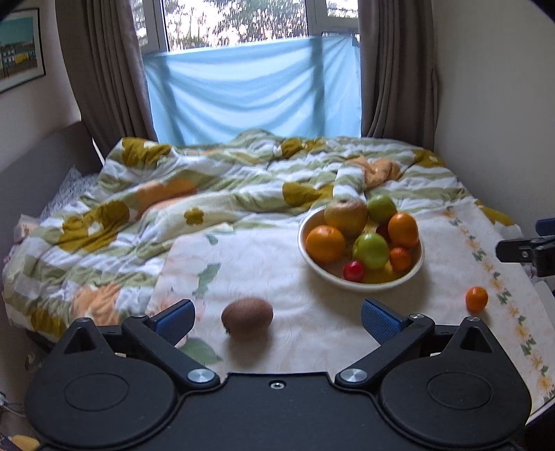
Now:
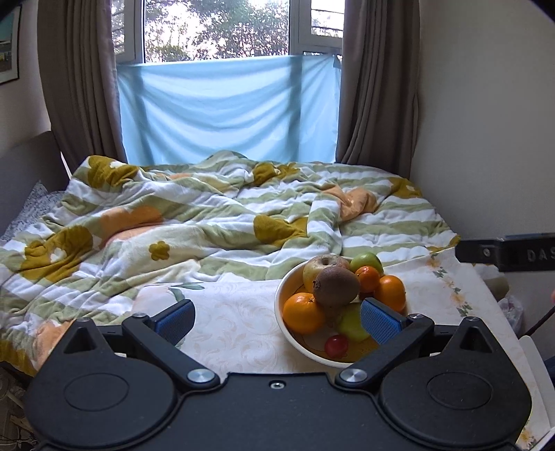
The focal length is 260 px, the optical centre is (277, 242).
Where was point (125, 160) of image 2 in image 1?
[157, 142]
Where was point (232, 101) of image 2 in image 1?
[258, 83]
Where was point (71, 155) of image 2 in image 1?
[103, 141]
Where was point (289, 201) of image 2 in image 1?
[316, 171]
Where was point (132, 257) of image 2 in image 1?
[168, 223]
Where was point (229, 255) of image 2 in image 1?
[260, 218]
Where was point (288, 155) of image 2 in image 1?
[315, 131]
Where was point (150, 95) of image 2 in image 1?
[177, 81]
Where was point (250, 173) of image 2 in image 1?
[278, 148]
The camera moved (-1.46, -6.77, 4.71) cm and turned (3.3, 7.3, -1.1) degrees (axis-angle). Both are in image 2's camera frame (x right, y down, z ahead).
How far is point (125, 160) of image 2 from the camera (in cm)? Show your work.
In image 1: (157, 142)
Lens distortion: too large to triangulate
Estimated depth ≈ 124.9 cm
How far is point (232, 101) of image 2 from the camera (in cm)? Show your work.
In image 1: (258, 83)
Lens distortion: too large to triangulate
Estimated depth ≈ 128.8 cm
